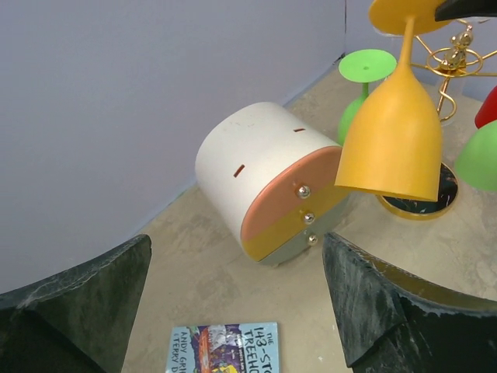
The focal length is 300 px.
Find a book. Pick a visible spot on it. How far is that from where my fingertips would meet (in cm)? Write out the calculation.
Where the fingertips would meet: pixel (235, 240), depth: about 14.8 cm
Book: pixel (228, 347), depth: about 51.7 cm
Forward = object depth - fingertip depth = 51.7 - 14.8 = 36.9 cm
Right of the fingertips: about -3.3 cm
Down from the fingertips: about 24.8 cm
Distance = sqrt(forward^2 + right^2 + down^2) = sqrt(36.9^2 + (-3.3)^2 + 24.8^2) = 44.6 cm
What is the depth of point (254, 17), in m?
0.680
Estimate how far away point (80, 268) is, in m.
0.098
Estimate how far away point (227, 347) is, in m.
0.517
